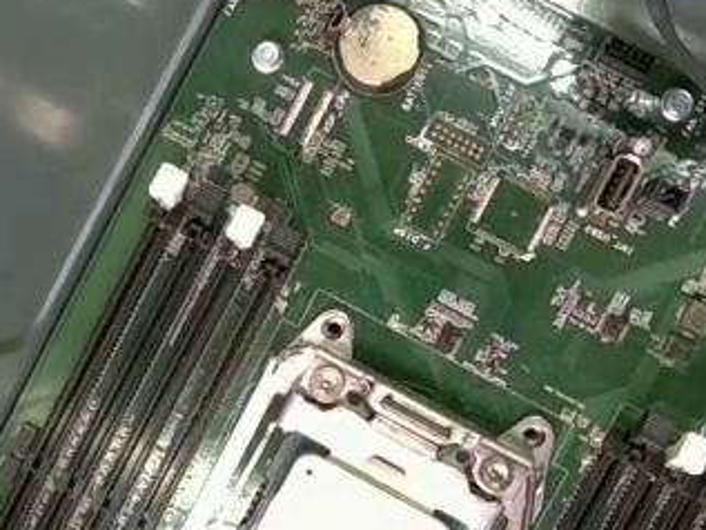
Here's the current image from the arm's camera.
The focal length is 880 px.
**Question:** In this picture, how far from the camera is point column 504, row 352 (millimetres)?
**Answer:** around 220 mm

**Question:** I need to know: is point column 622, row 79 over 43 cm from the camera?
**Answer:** no

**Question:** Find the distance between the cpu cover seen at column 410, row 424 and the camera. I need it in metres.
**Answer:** around 0.21 m

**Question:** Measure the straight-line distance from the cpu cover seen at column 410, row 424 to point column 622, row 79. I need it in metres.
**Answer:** around 0.10 m

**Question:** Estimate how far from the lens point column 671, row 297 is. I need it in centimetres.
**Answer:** around 22 cm

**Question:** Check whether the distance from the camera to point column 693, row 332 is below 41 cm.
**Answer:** yes

